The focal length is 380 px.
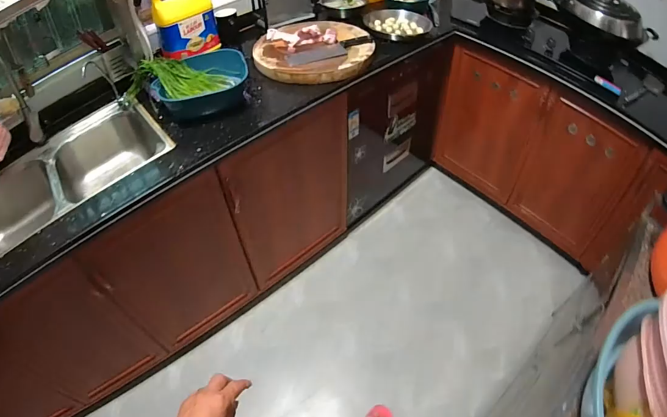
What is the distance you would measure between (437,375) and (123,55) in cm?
151.4

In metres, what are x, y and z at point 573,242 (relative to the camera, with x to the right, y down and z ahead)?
(0.995, 0.159, 1.322)

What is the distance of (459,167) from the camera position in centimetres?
168.9

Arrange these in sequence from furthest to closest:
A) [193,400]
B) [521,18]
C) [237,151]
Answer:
[521,18]
[237,151]
[193,400]

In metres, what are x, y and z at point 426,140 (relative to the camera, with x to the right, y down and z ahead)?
(0.443, -0.318, 1.736)

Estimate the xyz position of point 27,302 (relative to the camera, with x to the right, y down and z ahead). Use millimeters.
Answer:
(-753, 260, 691)

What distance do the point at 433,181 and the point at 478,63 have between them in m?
0.649

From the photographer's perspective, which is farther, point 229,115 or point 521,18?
point 521,18

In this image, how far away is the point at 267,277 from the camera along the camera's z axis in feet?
4.471

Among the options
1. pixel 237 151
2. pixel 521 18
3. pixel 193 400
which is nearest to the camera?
pixel 193 400

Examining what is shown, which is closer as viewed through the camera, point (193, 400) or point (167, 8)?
point (193, 400)

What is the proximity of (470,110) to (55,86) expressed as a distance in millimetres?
1543

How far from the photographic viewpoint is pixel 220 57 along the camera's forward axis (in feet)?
3.336

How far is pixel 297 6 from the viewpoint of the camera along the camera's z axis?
126.7 centimetres

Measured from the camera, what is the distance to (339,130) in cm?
116.8

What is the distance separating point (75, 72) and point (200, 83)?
436mm

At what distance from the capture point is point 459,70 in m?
1.409

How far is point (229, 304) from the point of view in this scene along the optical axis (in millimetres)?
1288

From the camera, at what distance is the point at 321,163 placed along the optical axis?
47.63 inches

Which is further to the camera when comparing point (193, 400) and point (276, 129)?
point (276, 129)

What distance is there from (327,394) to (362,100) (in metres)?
0.994

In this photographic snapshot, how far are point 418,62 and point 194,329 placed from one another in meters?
1.231

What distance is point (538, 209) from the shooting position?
1410mm
